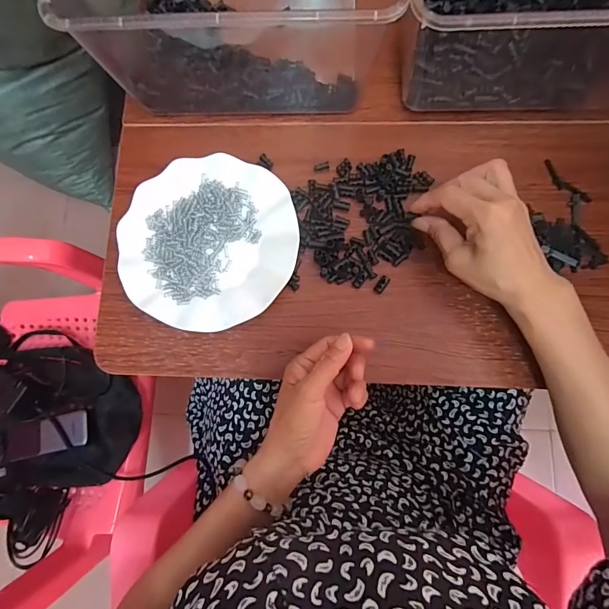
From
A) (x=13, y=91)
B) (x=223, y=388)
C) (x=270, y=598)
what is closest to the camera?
(x=270, y=598)

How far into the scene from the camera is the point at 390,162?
0.411 m

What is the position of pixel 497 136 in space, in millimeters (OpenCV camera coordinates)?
(214, -188, 422)

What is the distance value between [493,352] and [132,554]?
0.430 m

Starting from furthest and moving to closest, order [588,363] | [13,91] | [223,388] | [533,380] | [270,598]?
1. [13,91]
2. [223,388]
3. [533,380]
4. [588,363]
5. [270,598]

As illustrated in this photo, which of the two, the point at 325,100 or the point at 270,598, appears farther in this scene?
the point at 325,100

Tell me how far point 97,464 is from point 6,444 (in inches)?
5.84

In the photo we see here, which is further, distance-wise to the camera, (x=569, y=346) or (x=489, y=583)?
(x=569, y=346)

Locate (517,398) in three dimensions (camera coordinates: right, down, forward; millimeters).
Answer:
(253, 111, 466)

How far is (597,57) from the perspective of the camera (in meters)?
0.420

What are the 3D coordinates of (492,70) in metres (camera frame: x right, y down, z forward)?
(0.192, -0.241, 0.387)

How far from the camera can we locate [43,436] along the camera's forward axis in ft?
1.851

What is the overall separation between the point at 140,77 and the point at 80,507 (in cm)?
60.5

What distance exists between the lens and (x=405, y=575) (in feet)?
0.760

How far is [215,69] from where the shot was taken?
40.7 cm

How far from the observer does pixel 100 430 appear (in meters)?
0.566

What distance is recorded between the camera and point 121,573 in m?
0.384

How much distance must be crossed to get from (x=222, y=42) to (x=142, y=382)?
49.1 cm

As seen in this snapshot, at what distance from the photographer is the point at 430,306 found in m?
0.397

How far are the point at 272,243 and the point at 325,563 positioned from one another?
0.279 meters

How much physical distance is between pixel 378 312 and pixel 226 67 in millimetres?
320

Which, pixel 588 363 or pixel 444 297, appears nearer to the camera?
pixel 588 363

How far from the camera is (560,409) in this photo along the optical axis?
1.138 feet
